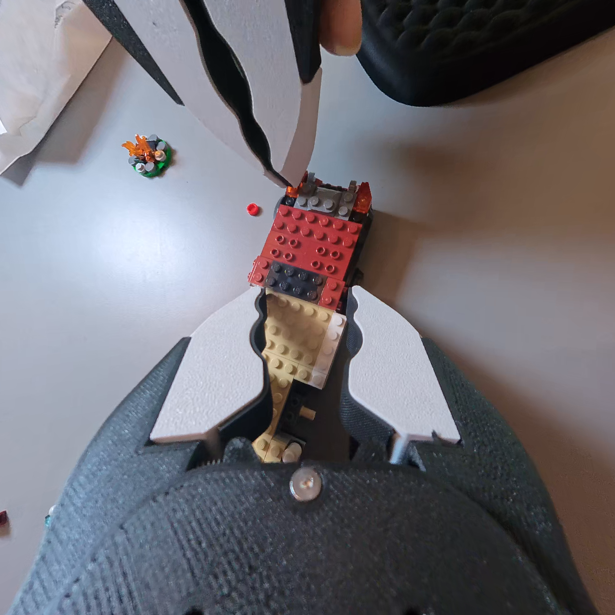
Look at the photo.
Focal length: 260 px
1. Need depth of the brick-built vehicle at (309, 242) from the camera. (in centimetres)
14.1 centimetres
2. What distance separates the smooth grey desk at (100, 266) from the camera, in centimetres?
19.7 centimetres
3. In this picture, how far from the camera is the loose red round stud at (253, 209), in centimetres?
18.1 centimetres
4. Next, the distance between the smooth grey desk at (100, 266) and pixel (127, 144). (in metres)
0.092 metres
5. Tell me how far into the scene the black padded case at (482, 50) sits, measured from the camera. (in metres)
0.148 metres
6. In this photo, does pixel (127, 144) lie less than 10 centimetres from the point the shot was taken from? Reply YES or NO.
NO
